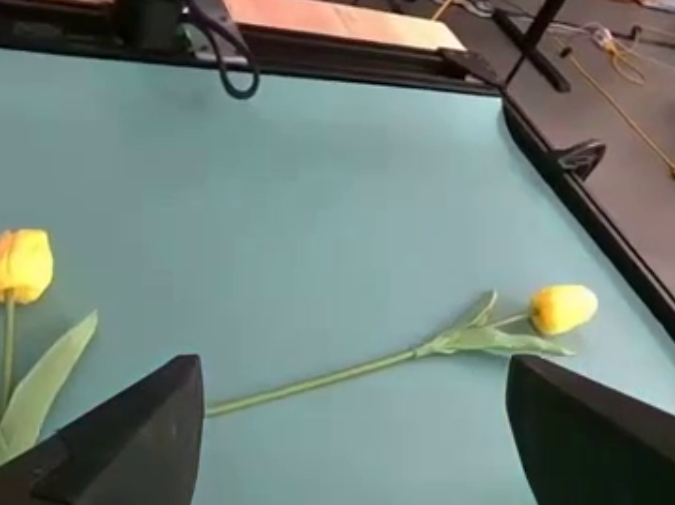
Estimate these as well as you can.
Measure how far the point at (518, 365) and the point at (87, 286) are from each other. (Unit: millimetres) 292 mm
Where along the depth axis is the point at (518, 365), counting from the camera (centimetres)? 10.5 cm
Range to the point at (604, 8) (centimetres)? 442.1 cm
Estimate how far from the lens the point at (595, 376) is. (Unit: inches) 17.5 in
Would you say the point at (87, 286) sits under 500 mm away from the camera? yes
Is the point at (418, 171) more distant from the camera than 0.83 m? no
